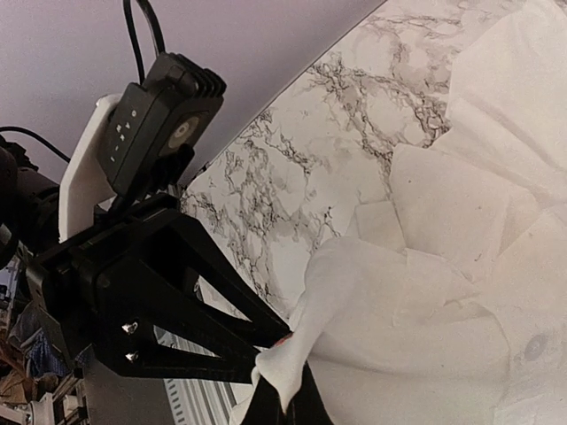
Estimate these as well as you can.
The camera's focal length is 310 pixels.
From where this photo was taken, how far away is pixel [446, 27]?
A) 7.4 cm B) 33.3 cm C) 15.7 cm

B

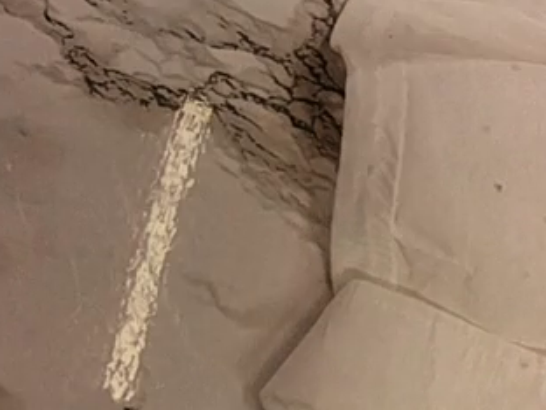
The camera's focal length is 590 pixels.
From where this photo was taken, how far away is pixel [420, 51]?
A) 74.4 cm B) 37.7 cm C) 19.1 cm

C

